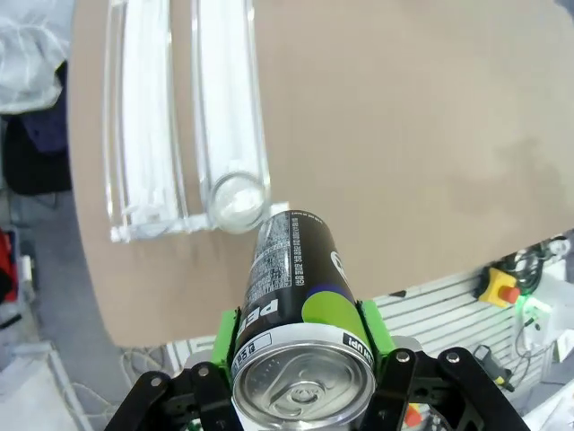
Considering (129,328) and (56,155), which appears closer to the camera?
(129,328)

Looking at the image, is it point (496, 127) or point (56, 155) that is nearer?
point (496, 127)

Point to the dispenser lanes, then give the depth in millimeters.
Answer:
[144,118], 394 millimeters

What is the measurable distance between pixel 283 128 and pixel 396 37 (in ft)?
0.83

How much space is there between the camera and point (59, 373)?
123.5 cm

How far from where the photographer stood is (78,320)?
4.112ft

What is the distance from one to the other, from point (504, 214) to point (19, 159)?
4.347 ft

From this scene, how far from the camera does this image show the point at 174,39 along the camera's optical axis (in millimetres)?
389

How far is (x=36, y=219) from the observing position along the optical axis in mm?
1179

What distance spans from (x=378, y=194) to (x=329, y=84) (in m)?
0.18

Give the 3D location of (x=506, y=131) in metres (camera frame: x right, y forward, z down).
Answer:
(0.400, 0.500, -0.189)

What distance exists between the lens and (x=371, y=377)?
0.10 metres

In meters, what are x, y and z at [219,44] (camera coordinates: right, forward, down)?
(-0.105, 0.399, -0.265)

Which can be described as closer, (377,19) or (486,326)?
(377,19)

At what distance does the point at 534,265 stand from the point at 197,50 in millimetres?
907

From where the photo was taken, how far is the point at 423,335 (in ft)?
2.18

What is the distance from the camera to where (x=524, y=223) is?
52.7cm

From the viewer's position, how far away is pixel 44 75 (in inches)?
25.69
